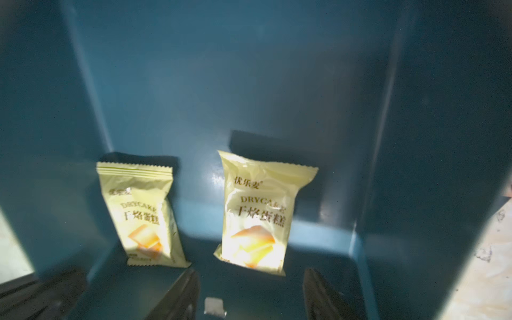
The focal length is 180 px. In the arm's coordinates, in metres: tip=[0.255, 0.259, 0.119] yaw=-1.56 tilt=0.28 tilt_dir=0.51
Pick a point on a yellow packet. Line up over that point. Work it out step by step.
Yellow packet: pixel (262, 186)
Where the gripper would land: (265, 245)
Gap right in the picture ≈ -0.003 m
Gap up in the picture ≈ 0.037 m
Picture right, in the arm's axes = (cos(yaw), sin(yaw)) = (cos(-1.56), sin(-1.56)) = (0.011, -1.000)
Picture up, in the arm's axes = (-sin(yaw), cos(yaw)) = (1.000, 0.011)
Move = gap right × picture right + gap up × picture up = -0.003 × (0.011, -1.000) + 0.037 × (1.000, 0.011) = (0.037, 0.003) m
New position = tip + move = (0.255, 0.259) + (0.037, 0.003) = (0.292, 0.262) m
Distance to move = √(0.037² + 0.003²) = 0.037 m
Lined up before moving (within 0.02 m)? 0.037 ≥ 0.02, so no
